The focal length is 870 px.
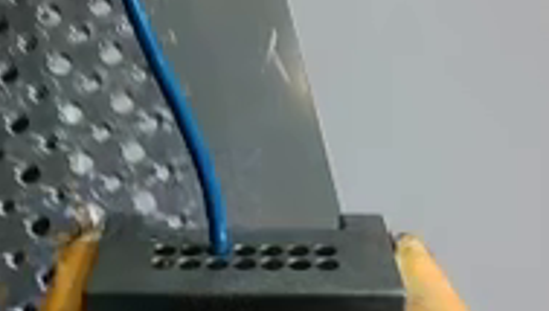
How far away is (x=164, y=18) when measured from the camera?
338 millimetres

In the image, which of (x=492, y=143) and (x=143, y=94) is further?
(x=492, y=143)

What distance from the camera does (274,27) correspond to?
1.130 feet

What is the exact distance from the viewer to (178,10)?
33.9 centimetres

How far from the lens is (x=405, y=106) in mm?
351

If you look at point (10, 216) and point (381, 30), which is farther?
point (381, 30)

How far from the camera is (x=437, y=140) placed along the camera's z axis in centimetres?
35.0

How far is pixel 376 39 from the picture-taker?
1.160 ft

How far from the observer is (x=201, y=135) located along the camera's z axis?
33.2 centimetres

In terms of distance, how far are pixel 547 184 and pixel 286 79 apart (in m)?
0.113

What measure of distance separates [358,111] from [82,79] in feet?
0.355

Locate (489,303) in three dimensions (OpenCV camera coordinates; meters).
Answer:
(0.083, 0.057, 0.343)

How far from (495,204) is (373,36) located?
3.24 inches

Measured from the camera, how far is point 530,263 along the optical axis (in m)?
0.348

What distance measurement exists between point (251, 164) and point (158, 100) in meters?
0.043

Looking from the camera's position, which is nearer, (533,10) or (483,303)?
(483,303)

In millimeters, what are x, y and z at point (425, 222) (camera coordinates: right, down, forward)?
(59, 26, 344)

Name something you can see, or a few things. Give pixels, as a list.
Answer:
- connector (245, 292)
